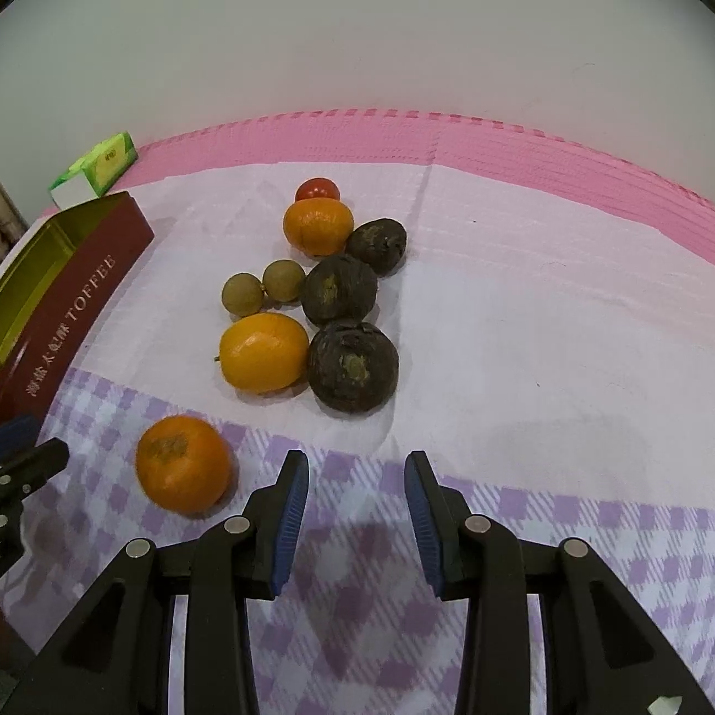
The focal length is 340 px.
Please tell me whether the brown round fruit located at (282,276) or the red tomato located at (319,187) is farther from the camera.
the red tomato
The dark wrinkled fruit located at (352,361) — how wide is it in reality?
around 3.7 centimeters
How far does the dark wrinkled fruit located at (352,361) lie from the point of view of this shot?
around 13.4 centimeters
